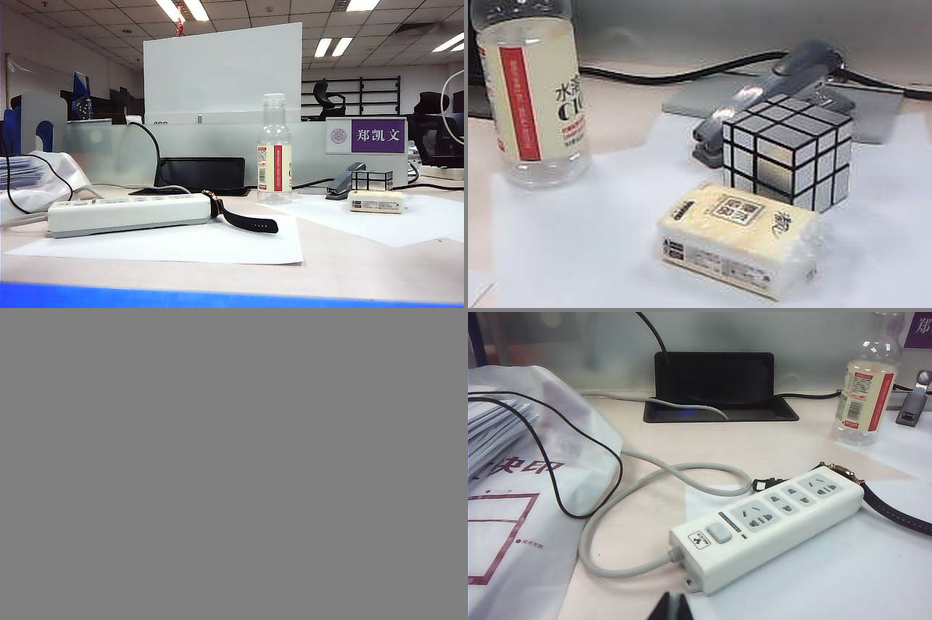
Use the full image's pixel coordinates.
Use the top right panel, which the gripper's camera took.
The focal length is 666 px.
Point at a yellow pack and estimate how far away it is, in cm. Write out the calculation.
Pixel: (741, 238)
Opposite edges: (666, 214), (816, 263)
Span in the image = √((816 - 666)² + (263 - 214)²) = 158 px
Actual span ≈ 8.6 cm
Depth = focal length · actual span / span in the image = 666 · 8.6 / 158 = 36.3 cm
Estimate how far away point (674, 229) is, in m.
0.37
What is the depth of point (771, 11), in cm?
59.9
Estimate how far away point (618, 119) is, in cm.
56.4
